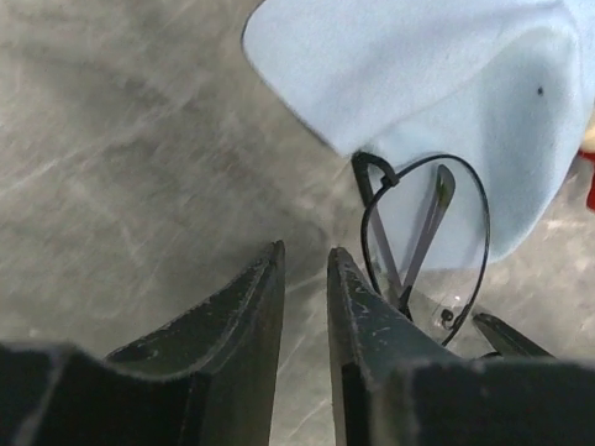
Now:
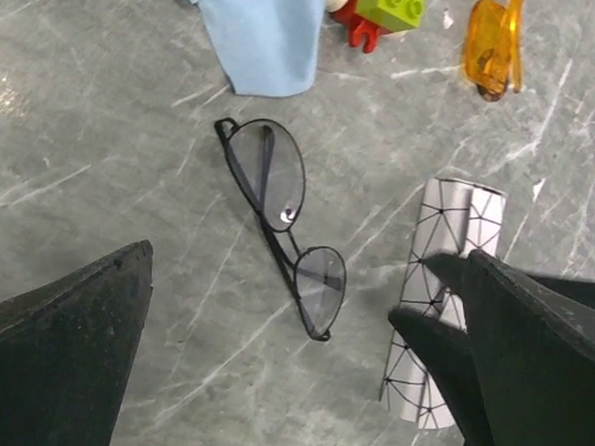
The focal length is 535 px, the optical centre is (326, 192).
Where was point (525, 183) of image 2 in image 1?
out of view
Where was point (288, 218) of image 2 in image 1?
hidden
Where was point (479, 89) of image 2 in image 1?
out of view
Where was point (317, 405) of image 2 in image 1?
out of view
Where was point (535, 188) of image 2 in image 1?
out of view
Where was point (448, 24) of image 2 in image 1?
out of view
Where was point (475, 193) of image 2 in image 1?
out of view
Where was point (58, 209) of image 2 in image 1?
out of view
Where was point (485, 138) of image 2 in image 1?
out of view
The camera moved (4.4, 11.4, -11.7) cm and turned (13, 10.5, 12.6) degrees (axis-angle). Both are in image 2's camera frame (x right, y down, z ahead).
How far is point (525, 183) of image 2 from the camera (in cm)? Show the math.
In image 1: out of view, so can't triangulate
Depth by eye: about 45.2 cm
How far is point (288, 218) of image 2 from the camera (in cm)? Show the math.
In image 1: hidden, so can't triangulate
Depth by eye: about 30.9 cm
